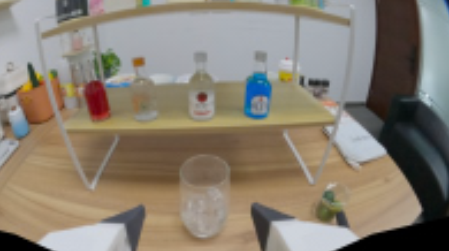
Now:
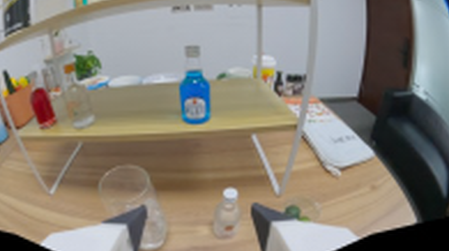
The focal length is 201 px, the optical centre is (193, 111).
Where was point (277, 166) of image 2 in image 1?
[309, 160]
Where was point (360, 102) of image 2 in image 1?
[368, 107]
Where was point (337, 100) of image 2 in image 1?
[348, 104]
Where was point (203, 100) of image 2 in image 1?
[267, 98]
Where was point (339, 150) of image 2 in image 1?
[358, 148]
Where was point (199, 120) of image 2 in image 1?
[261, 116]
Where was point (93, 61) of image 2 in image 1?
[112, 58]
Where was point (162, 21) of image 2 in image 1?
[180, 23]
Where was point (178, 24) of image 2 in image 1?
[196, 26]
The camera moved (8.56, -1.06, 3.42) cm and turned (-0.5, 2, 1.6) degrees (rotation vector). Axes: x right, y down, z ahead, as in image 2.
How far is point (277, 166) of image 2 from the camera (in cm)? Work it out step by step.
In image 1: (309, 160)
Lens distortion: too large to triangulate
Depth by eye ≈ 39.5 cm
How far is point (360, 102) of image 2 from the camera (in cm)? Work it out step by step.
In image 1: (368, 107)
Lens distortion: too large to triangulate
Depth by eye ≈ 213.5 cm
